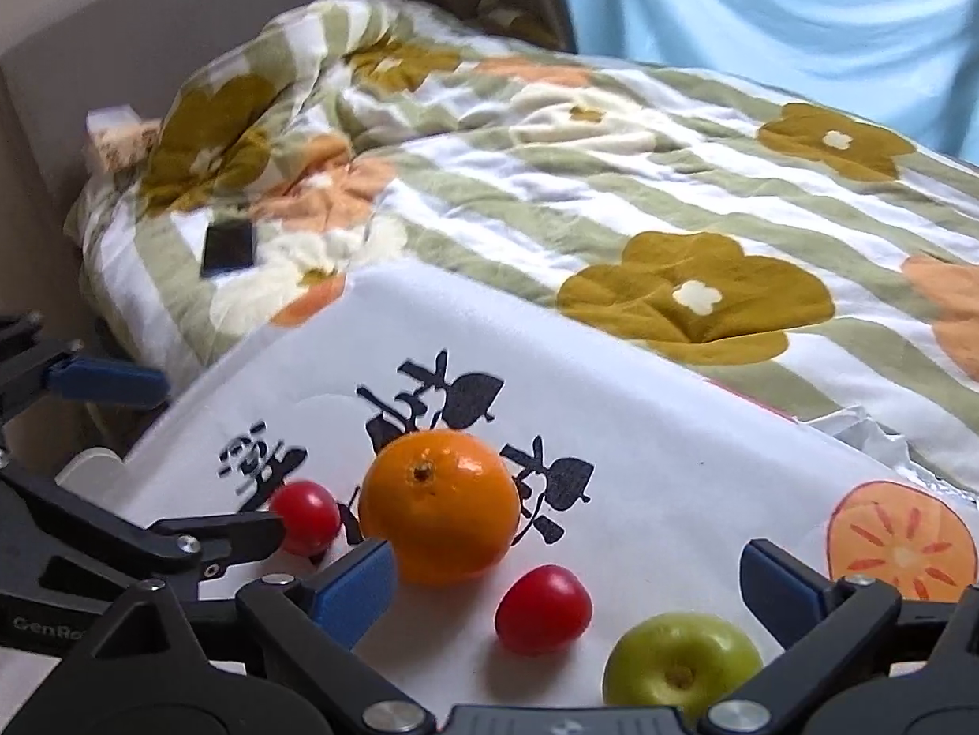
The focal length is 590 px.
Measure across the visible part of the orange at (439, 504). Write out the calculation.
Real size ≈ 5.9 cm
Edge pixels: (389, 444), (491, 567)
Size in pixels = √((491 − 389)² + (567 − 444)²) = 160 px
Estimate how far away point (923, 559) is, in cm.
22.4
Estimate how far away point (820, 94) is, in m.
1.20
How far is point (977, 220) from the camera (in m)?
0.74
